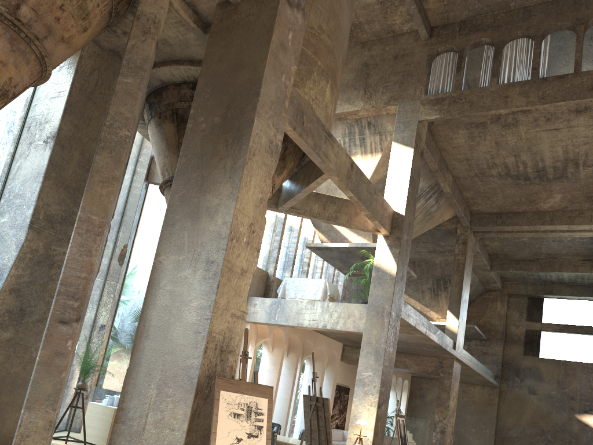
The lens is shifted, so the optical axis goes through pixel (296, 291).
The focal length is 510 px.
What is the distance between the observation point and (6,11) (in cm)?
549

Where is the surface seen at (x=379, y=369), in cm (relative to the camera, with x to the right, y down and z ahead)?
(189, 179, 1160)

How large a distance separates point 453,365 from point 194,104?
14.2 m

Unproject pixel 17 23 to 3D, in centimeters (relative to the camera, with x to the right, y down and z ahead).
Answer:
(-307, -294, 559)

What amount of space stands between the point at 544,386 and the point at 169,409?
23907mm

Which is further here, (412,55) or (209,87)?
(412,55)

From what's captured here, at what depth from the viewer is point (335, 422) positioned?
789 inches

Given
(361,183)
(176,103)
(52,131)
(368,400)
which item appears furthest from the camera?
(368,400)

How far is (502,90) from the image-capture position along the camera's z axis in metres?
12.0

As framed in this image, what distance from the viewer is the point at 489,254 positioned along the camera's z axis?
75.6ft

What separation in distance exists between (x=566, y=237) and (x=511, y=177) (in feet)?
18.0

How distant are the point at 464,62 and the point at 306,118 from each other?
21.2 feet

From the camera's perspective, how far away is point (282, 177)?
1001 cm

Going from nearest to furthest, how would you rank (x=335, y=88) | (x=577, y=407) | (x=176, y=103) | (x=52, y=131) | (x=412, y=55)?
(x=52, y=131) → (x=176, y=103) → (x=335, y=88) → (x=412, y=55) → (x=577, y=407)

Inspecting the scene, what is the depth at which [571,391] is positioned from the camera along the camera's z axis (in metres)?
24.3

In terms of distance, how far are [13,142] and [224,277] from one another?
32988mm

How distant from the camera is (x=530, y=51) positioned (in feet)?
40.1

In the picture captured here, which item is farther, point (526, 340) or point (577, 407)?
point (526, 340)

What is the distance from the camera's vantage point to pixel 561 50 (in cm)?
1619

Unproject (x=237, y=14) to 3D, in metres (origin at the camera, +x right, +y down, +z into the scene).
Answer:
(-0.77, -3.61, 6.65)

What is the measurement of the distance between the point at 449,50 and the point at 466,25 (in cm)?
66

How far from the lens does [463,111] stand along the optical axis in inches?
485

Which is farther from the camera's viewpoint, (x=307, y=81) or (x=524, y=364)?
(x=524, y=364)
